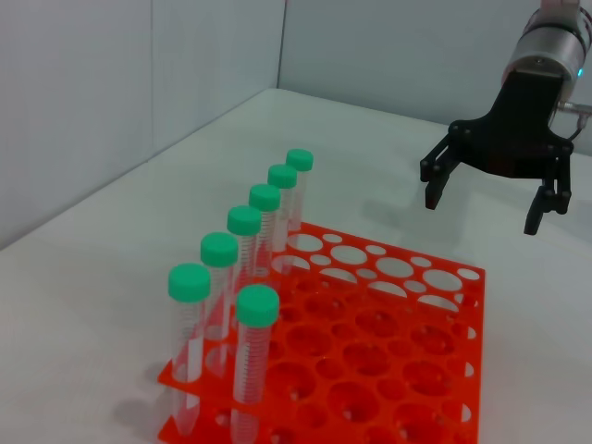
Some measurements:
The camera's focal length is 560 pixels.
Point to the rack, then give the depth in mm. (462, 277), 416 mm
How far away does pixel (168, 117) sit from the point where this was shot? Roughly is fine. 670 mm.
